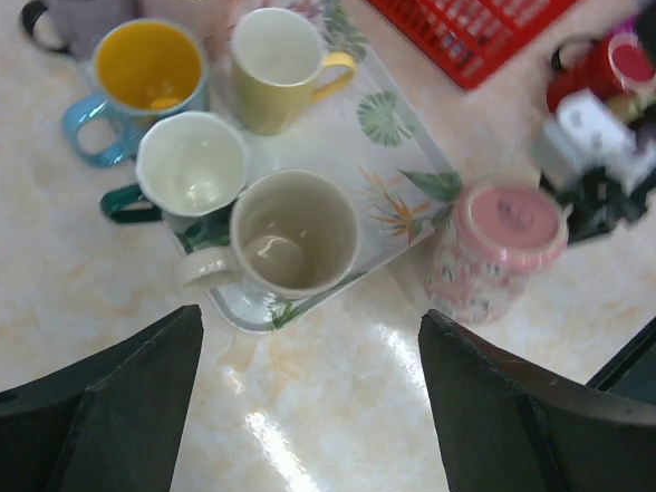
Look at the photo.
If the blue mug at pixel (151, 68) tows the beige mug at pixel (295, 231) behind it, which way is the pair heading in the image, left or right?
Left
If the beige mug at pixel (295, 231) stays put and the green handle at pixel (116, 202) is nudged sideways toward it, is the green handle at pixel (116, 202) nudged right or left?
Right
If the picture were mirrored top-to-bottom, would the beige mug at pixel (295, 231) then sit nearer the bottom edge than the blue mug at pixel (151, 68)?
No
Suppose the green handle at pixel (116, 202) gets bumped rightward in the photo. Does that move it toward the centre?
Yes
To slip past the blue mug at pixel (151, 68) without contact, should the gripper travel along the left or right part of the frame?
Right
